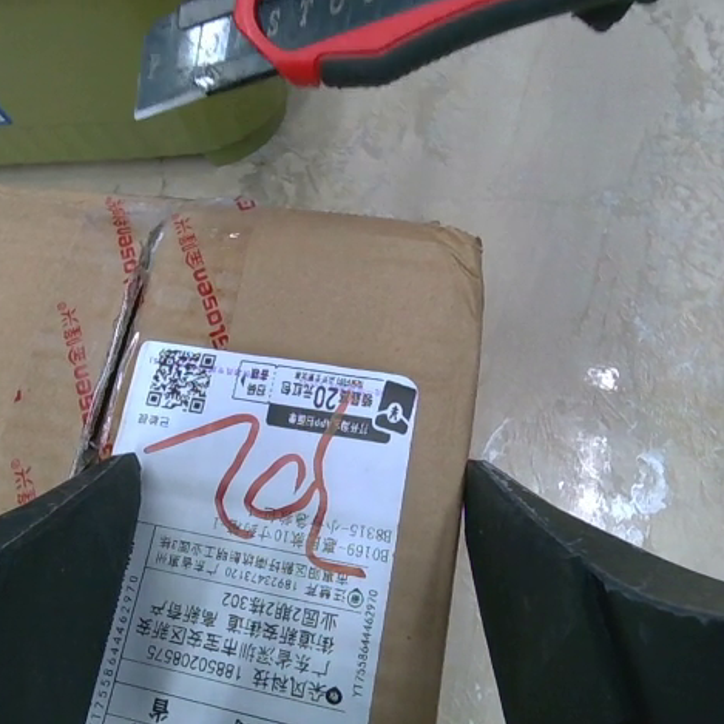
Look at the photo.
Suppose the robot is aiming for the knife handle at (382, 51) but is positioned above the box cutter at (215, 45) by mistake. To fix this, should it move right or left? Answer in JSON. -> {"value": "right"}
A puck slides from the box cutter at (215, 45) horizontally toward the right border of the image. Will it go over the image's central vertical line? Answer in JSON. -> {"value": "yes"}
